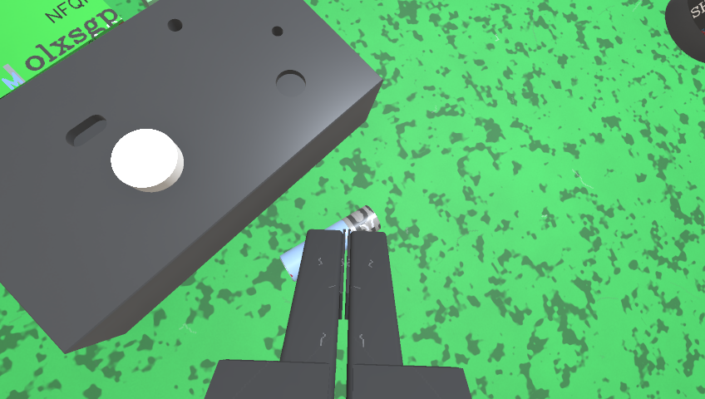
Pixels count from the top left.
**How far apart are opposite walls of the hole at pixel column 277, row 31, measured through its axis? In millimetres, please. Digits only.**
5

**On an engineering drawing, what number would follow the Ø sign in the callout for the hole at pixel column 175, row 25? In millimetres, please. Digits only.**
6

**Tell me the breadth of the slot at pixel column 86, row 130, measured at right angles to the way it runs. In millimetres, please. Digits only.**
7

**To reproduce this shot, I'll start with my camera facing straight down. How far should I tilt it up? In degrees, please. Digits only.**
15

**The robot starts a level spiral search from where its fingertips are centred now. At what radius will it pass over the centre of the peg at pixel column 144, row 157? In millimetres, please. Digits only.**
77

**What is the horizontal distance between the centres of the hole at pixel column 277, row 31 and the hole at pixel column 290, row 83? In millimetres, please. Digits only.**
25

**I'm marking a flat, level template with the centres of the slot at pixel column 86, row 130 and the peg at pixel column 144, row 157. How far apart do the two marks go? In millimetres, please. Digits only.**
27

